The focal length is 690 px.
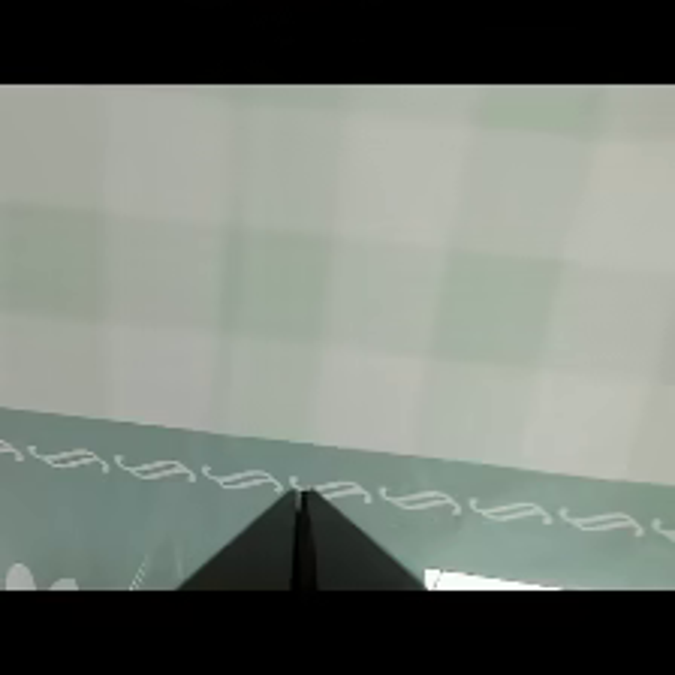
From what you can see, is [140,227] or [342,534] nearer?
[342,534]

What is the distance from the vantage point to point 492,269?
0.248 meters

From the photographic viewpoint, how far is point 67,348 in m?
0.271

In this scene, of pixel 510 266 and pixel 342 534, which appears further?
pixel 510 266

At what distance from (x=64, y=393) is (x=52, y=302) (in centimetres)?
3.7

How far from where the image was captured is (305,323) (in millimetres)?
261

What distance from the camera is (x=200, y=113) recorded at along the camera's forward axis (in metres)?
0.236

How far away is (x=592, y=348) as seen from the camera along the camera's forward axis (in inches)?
10.08

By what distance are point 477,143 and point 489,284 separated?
0.050 meters

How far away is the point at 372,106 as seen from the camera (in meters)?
0.231

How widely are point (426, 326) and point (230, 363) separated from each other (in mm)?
76

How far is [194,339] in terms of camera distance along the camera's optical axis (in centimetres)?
26.6

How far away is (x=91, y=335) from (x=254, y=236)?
2.96 inches

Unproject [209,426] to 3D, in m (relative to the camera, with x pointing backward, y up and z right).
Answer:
(-0.279, -0.021, -0.034)

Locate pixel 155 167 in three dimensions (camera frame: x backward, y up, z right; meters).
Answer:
(-0.244, 0.073, -0.049)

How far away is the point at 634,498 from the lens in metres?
0.277

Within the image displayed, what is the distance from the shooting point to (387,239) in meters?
0.248

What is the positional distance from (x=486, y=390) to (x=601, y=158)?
0.090m

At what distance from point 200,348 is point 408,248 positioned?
0.087 m

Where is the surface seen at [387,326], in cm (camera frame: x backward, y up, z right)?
(-25.9, 1.8, 3.5)
